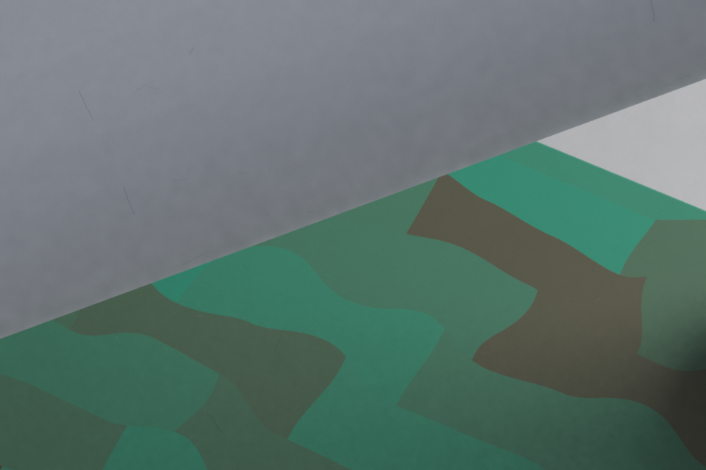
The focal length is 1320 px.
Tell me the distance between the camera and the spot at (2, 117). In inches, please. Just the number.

8.3

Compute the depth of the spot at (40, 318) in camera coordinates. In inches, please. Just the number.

9.4

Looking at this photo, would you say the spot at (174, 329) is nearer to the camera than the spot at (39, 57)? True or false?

False.

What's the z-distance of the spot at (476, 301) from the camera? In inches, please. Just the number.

24.5

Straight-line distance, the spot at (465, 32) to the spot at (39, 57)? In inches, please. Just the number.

2.7

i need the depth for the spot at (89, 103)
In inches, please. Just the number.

8.3

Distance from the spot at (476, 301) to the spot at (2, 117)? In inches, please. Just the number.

16.9

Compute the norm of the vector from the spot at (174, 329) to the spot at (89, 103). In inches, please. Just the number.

16.3

